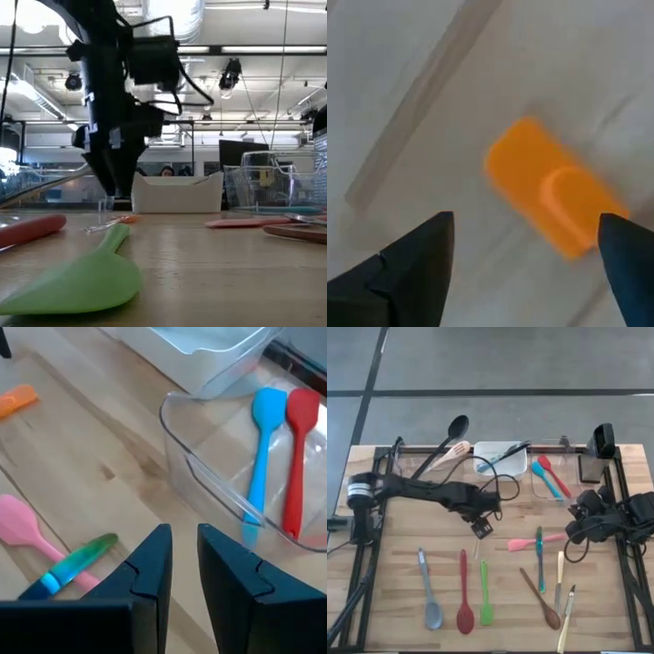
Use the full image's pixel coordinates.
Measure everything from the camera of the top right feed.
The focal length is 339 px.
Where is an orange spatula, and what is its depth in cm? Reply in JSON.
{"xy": [554, 189], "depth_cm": 13.6}
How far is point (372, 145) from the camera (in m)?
0.144
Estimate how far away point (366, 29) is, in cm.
13.7
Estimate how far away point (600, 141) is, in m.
0.139
